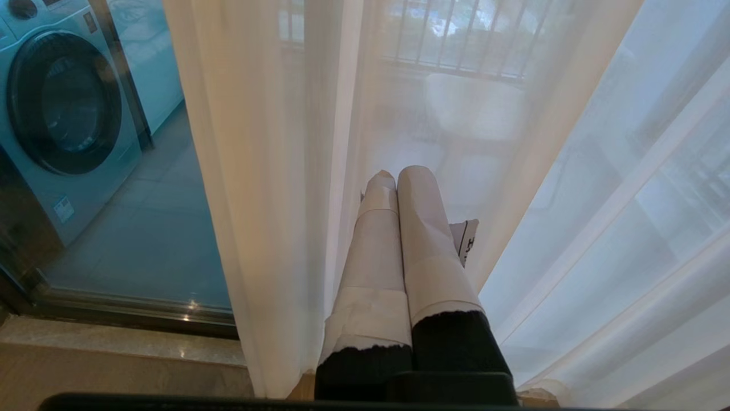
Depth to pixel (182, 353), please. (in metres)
approximately 1.074 m
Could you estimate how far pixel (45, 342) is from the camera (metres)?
approximately 1.073 m
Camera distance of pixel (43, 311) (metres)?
approximately 1.117 m
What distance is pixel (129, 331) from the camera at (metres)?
approximately 1.103 m
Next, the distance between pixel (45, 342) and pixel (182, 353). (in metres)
approximately 0.405 m
